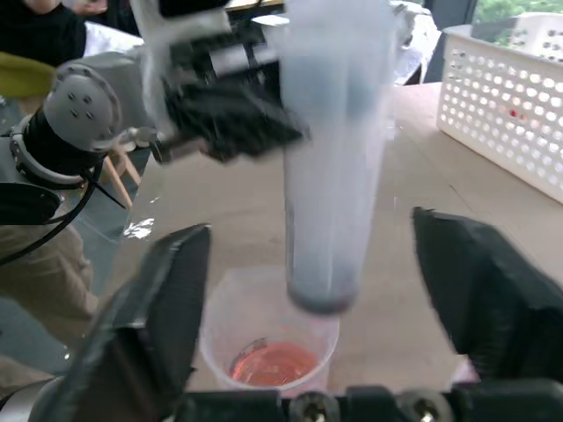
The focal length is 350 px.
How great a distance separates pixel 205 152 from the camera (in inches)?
6.11

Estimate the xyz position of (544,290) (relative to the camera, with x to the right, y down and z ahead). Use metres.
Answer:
(0.048, 0.014, 0.062)

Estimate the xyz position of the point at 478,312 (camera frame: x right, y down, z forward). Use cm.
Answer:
(4.1, 2.1, 7.1)

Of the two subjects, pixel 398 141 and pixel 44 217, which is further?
pixel 398 141

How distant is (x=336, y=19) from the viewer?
10.1 cm

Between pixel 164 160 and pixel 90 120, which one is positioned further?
pixel 90 120

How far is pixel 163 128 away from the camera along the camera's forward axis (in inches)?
6.74

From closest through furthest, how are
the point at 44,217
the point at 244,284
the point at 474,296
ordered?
the point at 474,296 → the point at 244,284 → the point at 44,217

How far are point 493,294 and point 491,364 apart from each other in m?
0.014

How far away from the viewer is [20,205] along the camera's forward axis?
28.9 cm

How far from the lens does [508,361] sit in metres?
0.065

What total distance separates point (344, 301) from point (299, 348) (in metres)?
0.087

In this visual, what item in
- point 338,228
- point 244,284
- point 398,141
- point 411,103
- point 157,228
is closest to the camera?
point 338,228

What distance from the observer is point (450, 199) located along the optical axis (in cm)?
37.7

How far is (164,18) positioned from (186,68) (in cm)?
2.4

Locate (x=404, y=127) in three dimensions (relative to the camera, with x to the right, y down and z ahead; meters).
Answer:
(0.190, -0.132, 0.522)

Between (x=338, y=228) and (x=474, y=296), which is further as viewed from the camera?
(x=338, y=228)

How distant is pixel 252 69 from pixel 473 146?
0.384 metres

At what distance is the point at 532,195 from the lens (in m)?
0.366

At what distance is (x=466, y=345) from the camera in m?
0.074

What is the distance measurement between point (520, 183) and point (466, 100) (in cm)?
12.2

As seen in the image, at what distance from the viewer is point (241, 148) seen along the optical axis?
13.1 cm
